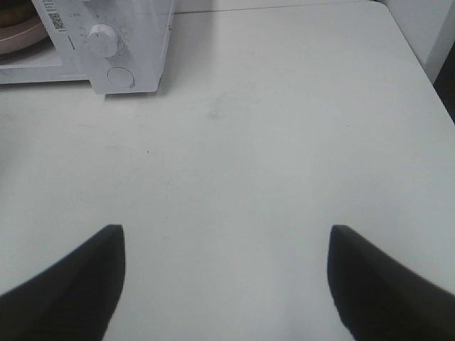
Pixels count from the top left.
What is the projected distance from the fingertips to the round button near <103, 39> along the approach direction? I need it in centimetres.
~35.7 cm
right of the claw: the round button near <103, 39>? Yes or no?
no
